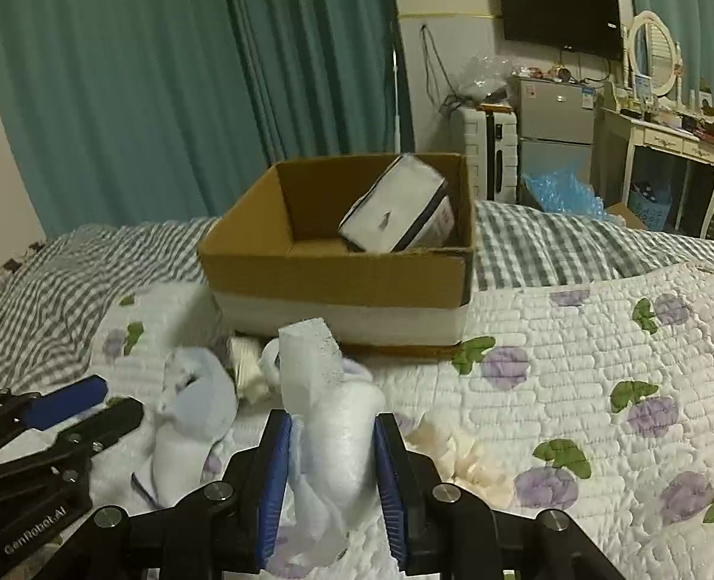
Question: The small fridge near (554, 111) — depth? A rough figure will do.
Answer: 139 centimetres or so.

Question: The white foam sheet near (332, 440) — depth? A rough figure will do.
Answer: 10 centimetres or so.

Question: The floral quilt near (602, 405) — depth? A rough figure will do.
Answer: 24 centimetres or so.

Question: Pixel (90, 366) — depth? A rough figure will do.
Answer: 36 centimetres or so.

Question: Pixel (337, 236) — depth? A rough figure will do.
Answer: 45 centimetres or so.

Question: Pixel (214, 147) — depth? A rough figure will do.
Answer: 160 centimetres or so.

